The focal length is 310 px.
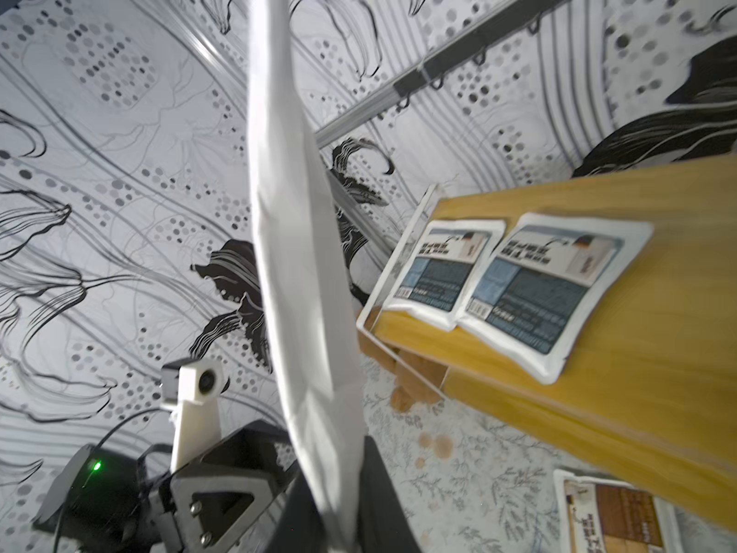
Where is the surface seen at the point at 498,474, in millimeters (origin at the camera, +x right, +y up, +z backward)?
(205, -295, -516)

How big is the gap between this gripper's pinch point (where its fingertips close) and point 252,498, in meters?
0.193

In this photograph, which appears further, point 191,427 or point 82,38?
point 82,38

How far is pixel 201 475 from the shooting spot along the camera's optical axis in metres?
0.219

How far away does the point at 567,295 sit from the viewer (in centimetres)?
23.8

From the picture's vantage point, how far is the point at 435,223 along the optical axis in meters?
0.393

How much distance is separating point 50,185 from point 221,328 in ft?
1.337

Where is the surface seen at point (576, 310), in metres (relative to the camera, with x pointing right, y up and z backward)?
(0.143, -0.022, -0.230)

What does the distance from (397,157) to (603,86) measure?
1.240 feet

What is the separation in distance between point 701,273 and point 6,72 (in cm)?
91.7

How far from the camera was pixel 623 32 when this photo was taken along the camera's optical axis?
0.422 metres

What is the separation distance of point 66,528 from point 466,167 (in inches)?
29.93

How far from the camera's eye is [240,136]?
74.2 centimetres

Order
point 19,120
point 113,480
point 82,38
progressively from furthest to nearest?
point 82,38 > point 19,120 > point 113,480

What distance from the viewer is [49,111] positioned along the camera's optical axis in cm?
50.6

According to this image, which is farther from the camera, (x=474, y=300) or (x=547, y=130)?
(x=547, y=130)

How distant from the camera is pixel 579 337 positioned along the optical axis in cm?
22.8

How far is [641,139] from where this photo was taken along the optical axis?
512mm

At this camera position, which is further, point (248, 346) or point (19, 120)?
point (248, 346)

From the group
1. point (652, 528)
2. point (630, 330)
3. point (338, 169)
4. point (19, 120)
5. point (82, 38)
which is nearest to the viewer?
point (630, 330)

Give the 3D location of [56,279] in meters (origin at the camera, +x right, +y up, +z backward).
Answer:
(-0.571, -0.006, -0.515)

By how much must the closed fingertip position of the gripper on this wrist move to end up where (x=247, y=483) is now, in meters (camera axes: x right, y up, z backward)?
(-0.081, -0.090, -0.123)

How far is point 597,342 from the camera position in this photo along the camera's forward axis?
223 mm

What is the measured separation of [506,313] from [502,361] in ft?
0.117

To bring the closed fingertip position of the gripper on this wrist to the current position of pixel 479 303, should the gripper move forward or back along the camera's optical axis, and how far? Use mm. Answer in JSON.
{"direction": "forward", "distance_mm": 186}

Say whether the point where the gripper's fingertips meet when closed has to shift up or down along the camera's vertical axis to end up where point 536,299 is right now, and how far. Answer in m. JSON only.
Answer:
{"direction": "up", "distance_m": 0.034}

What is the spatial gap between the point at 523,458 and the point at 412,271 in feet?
1.186
